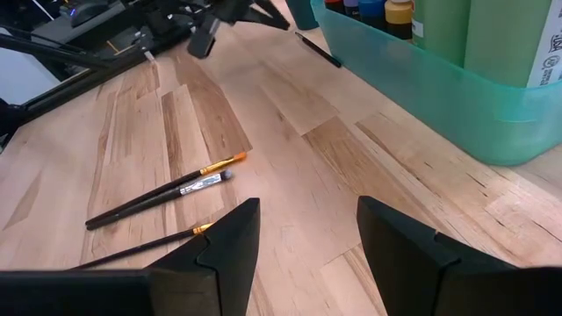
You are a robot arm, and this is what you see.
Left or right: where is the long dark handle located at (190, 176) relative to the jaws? left
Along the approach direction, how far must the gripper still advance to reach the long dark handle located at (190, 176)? approx. 0.155 metres
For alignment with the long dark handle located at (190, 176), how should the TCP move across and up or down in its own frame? left 0.105 metres and down 0.058 metres
